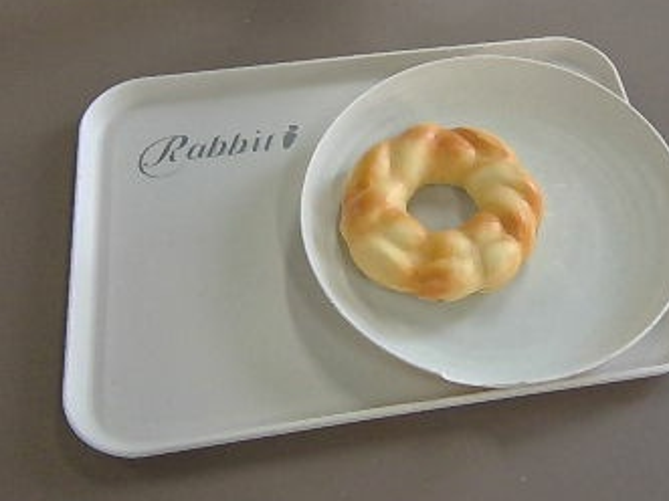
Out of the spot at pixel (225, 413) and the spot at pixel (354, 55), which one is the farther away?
spot at pixel (354, 55)
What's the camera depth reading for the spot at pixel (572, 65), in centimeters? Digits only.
54.5
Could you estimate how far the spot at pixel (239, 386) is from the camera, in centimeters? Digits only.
45.6
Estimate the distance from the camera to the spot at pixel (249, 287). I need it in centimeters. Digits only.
48.3
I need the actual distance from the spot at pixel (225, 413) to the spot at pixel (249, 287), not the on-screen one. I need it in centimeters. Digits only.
6.6
